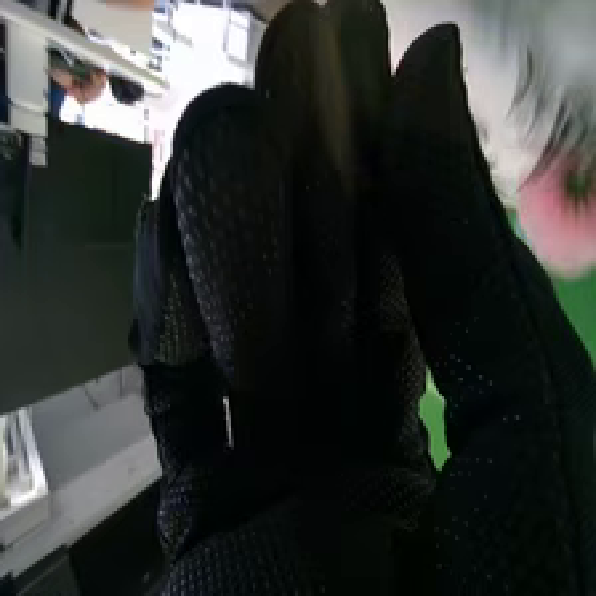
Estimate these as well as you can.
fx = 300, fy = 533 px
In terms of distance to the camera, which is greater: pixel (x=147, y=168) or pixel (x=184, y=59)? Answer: pixel (x=184, y=59)
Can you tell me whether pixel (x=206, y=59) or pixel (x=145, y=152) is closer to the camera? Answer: pixel (x=145, y=152)
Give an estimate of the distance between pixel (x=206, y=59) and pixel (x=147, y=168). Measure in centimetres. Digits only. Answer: 217
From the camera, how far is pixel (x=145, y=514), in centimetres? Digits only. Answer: 267
